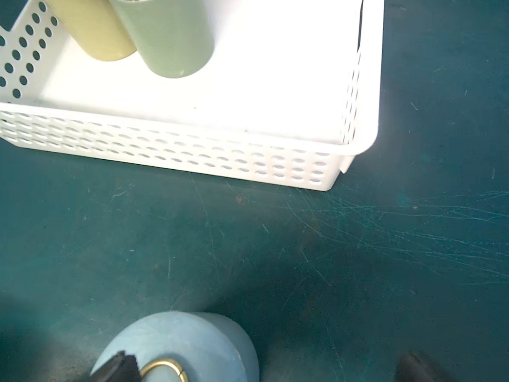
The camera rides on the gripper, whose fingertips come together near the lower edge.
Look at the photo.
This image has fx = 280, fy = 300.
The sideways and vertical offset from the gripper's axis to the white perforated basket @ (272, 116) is 8 mm right and 45 mm up.
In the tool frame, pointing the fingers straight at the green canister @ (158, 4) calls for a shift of 86 mm left and 129 mm up.
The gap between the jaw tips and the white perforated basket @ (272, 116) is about 239 mm.
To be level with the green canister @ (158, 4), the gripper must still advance 210 mm.
